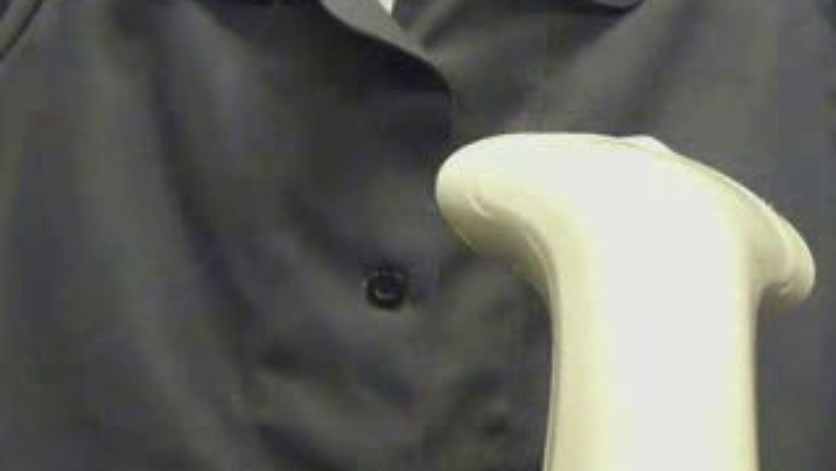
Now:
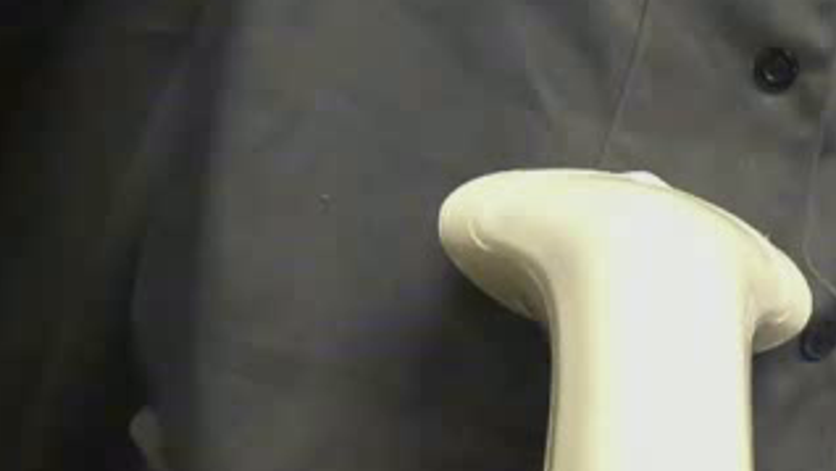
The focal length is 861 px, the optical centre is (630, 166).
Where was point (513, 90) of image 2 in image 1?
out of view
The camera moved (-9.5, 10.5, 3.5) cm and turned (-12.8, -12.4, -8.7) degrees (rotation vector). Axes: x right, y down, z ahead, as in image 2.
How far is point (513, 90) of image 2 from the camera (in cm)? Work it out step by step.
Match in image 1: out of view, so can't triangulate
Depth by eye ≈ 29.0 cm
